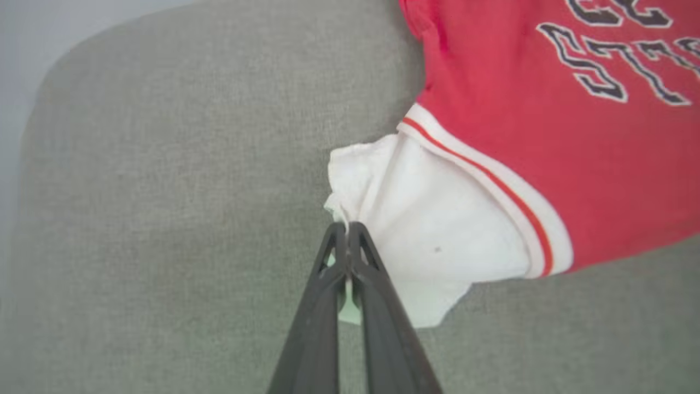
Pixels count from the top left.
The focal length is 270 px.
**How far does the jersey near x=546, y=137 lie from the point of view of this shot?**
0.159 m

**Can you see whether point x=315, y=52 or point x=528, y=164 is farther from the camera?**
point x=315, y=52

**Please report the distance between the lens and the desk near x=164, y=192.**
0.199 m

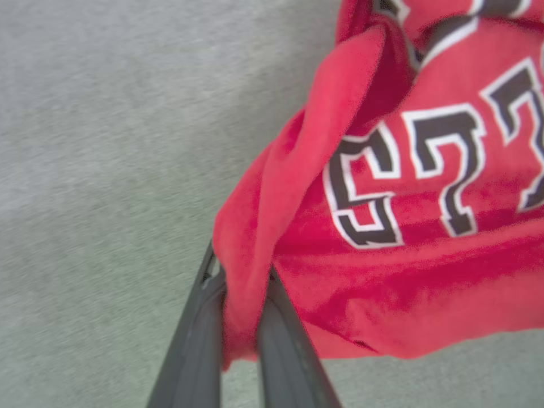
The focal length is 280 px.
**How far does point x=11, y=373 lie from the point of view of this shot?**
0.149 m

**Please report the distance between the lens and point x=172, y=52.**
0.170 m

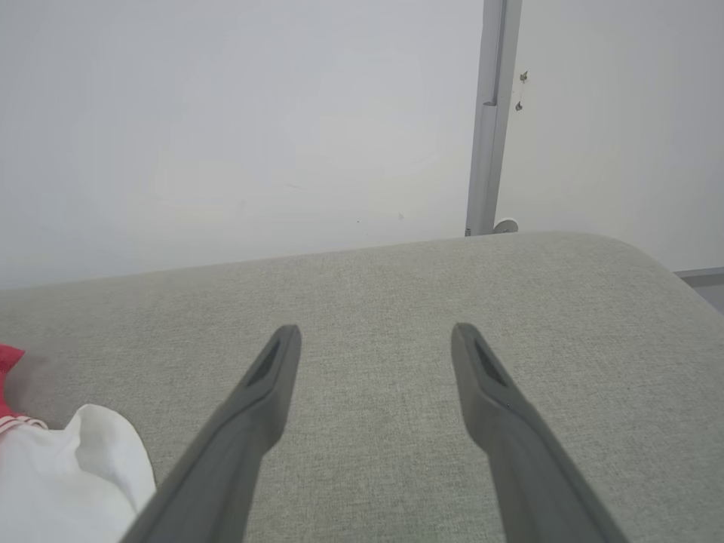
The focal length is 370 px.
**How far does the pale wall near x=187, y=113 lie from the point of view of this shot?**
0.461 m

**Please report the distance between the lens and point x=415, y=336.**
0.277 m

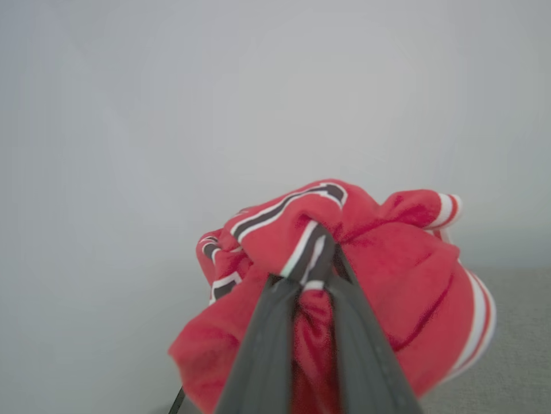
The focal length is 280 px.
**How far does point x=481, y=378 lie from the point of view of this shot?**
0.262 m

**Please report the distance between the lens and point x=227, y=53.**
0.429 m

